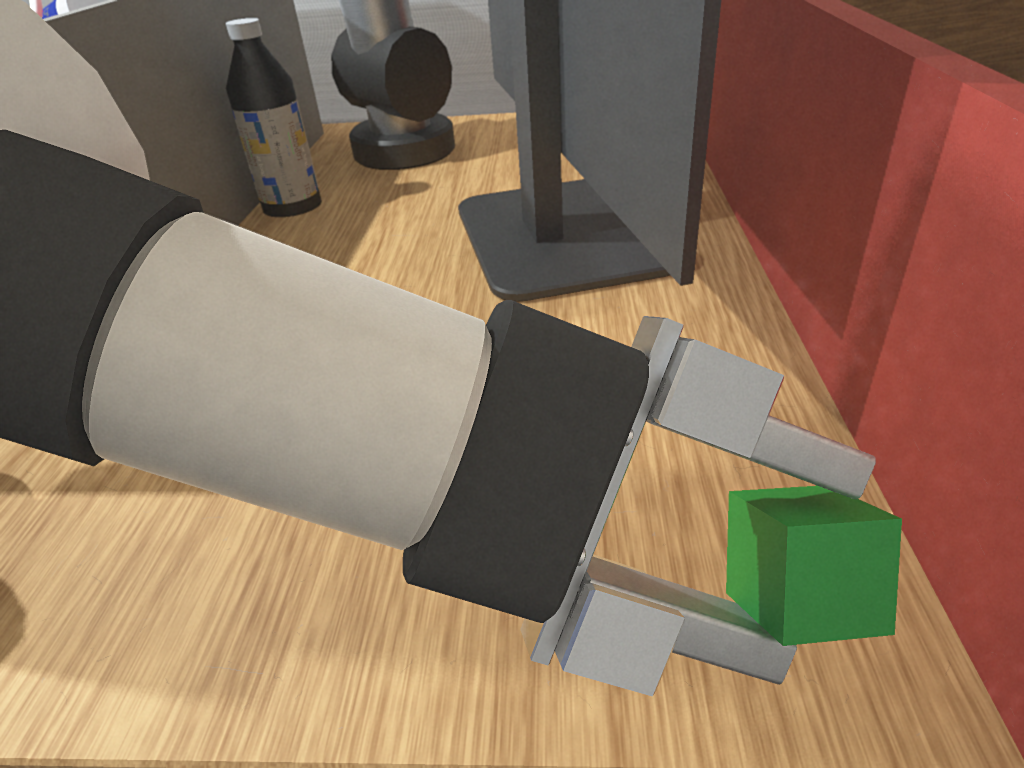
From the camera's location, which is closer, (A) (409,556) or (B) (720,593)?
(A) (409,556)

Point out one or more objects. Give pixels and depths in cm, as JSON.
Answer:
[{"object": "monitor", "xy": [612, 129], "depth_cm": 44.7}]

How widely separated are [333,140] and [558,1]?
52.2cm

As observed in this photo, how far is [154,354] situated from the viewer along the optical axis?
0.140 meters

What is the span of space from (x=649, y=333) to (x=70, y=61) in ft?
0.526

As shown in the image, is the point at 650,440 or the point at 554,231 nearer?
the point at 650,440

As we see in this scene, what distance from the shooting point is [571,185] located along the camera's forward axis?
724 millimetres

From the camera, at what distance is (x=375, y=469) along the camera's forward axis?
0.151 meters

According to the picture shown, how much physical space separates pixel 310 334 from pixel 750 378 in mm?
110

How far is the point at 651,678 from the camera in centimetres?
18.5

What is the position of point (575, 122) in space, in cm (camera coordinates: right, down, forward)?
(4.8, -20.0, 52.4)

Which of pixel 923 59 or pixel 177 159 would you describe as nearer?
pixel 923 59

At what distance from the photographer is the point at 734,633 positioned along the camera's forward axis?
19.2cm

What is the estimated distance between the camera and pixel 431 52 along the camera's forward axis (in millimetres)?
788

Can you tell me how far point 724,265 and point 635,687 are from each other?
0.459 meters

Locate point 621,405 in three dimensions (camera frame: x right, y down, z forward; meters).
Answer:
(0.028, 0.005, 0.173)

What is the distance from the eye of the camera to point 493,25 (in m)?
0.755

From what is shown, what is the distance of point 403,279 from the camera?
60.1 centimetres
